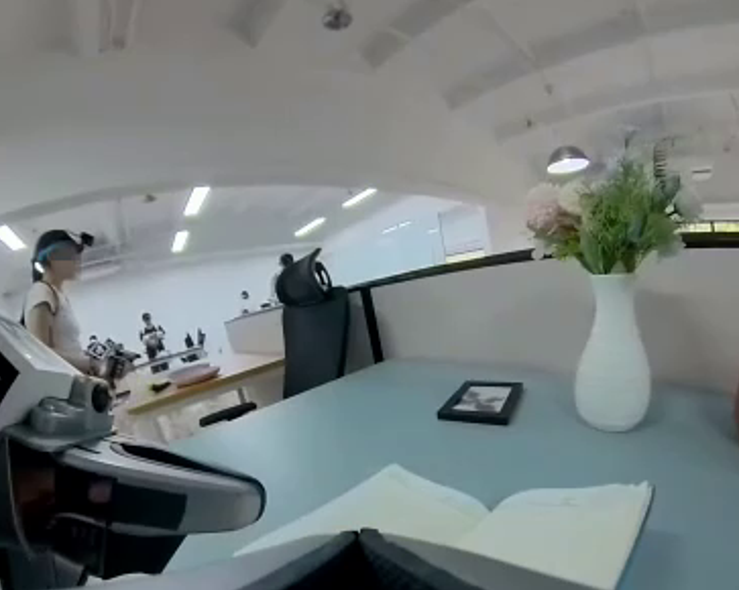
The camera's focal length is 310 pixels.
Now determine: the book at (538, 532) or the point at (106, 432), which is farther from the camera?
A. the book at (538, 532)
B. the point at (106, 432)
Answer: A.
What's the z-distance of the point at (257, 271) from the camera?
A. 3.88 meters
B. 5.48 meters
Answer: B.
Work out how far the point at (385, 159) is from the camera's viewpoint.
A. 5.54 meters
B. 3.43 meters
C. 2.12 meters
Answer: B.
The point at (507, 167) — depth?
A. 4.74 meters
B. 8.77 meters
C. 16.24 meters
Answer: A.
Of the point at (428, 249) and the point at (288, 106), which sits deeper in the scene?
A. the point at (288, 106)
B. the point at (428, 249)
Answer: B.
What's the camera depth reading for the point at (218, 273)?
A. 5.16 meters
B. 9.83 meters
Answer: A.
